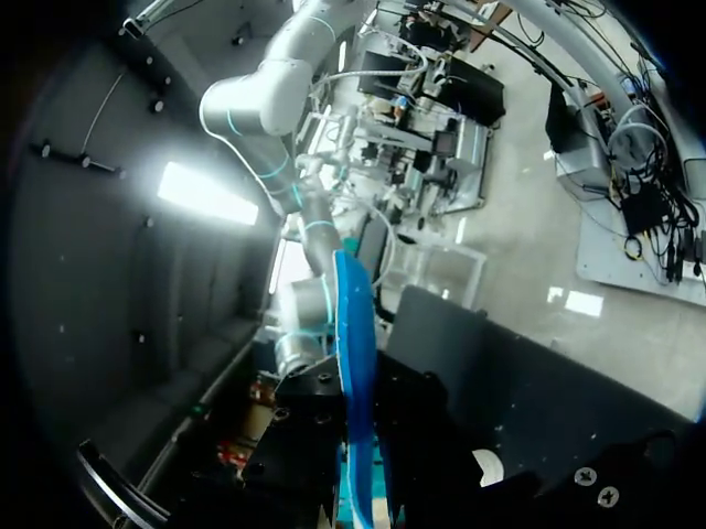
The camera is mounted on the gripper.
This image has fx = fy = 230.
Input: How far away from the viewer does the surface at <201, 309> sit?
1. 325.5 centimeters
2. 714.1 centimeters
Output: 1.
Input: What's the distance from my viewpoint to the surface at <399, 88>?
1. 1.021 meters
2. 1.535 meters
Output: 2.
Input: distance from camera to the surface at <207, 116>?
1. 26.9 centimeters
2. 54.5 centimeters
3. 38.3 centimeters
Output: 1.
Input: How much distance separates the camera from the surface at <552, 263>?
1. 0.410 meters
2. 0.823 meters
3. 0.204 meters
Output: 2.
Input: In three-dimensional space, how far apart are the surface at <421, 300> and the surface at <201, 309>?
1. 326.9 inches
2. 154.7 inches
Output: 2.
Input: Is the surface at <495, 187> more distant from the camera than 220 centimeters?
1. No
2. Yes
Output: 1.
